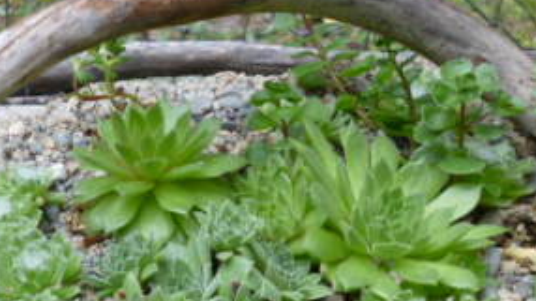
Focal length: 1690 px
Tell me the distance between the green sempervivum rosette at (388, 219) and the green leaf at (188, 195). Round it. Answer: 12 cm
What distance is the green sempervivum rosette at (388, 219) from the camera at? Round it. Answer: 90 cm
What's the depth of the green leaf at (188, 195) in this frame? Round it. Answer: 94 cm
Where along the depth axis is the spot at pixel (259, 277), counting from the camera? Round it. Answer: 89 cm
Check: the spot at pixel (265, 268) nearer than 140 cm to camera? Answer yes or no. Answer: Yes
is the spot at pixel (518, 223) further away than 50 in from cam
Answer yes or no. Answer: No
